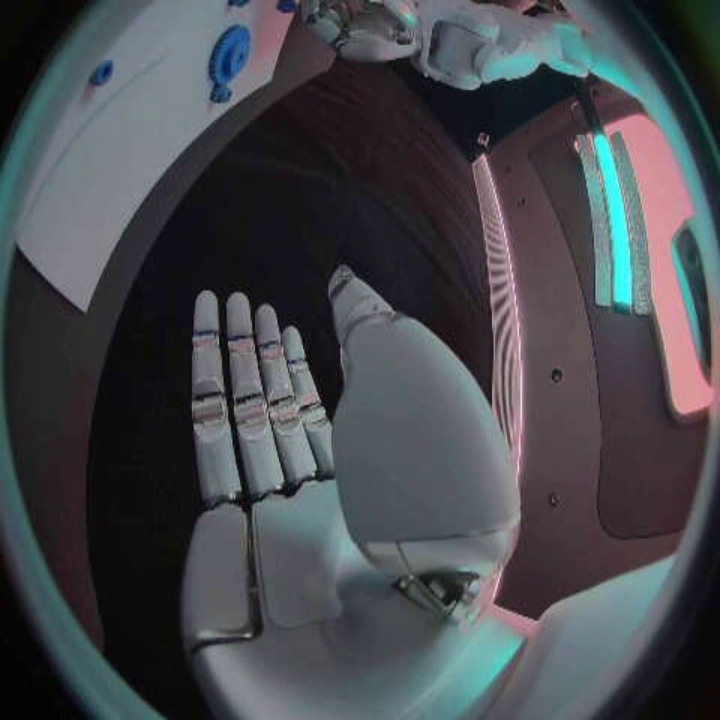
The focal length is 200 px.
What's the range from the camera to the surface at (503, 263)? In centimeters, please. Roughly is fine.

The surface at (503, 263) sits about 129 centimeters away.

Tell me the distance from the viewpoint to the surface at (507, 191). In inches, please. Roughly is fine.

It's about 54 inches away.

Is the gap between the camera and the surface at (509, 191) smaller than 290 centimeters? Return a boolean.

True

